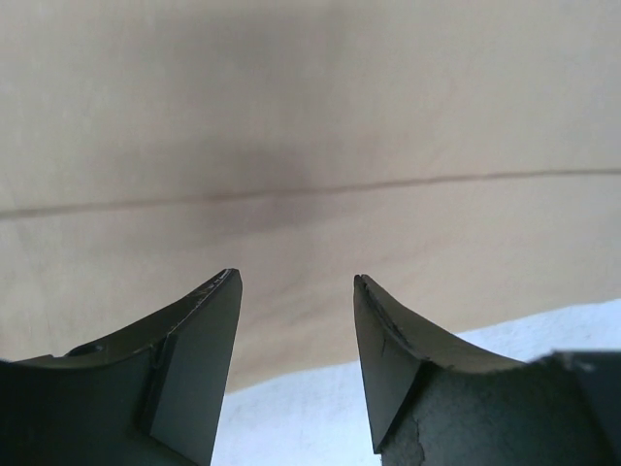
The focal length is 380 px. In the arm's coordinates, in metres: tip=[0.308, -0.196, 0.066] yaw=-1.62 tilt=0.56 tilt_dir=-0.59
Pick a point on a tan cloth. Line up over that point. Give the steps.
Tan cloth: pixel (425, 146)
Where the gripper would land: (269, 231)
Gap right in the image: about 0.084 m
Gap up in the image: about 0.038 m
Image right, in the arm's axes = (cos(yaw), sin(yaw)) = (cos(-1.62), sin(-1.62)) = (-0.049, -0.999)
Image up, in the arm's axes = (-sin(yaw), cos(yaw)) = (0.999, -0.049)
Move = gap right * image right + gap up * image up = 0.084 * (-0.049, -0.999) + 0.038 * (0.999, -0.049) = (0.034, -0.086) m
New position = tip + move = (0.308, -0.196) + (0.034, -0.086) = (0.342, -0.282) m
Distance to move = sqrt(0.034^2 + (-0.086)^2) = 0.092 m
Lined up before the move (within 0.02 m)? 0.092 >= 0.02, so no
